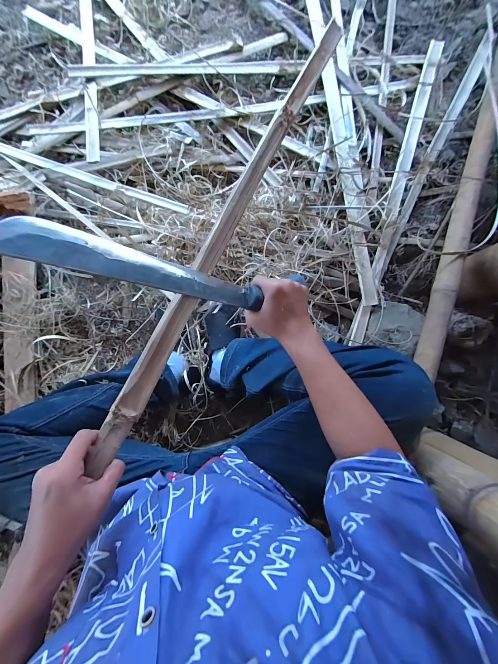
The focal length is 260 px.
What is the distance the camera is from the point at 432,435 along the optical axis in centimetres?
54.0

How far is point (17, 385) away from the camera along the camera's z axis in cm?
63.4

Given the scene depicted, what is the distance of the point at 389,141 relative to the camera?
69.6cm

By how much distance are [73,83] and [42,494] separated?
38.21 inches

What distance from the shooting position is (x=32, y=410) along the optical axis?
1.673ft

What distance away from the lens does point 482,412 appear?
2.151ft

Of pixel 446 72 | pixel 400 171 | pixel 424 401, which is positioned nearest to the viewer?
pixel 424 401

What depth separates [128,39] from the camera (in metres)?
0.704

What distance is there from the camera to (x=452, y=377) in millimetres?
657

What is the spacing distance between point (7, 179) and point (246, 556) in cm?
94.8

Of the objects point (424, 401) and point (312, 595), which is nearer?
point (312, 595)

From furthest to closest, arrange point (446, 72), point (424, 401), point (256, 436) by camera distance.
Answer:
point (446, 72), point (256, 436), point (424, 401)

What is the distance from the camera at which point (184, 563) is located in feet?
0.812

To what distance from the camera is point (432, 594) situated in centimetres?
18.7

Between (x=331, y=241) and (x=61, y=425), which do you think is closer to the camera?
(x=61, y=425)

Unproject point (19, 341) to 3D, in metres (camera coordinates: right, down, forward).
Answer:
(-0.556, 0.024, 0.631)

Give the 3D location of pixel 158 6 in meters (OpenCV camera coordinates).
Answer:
(-0.244, -0.876, 0.701)

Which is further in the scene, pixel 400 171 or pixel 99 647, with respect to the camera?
pixel 400 171

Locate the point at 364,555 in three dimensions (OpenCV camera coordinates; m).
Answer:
(0.098, 0.190, 0.221)

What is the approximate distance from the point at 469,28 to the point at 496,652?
1.299m

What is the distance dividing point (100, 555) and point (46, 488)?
0.465 feet

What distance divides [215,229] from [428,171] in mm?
653

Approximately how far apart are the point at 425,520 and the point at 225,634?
7.97 inches
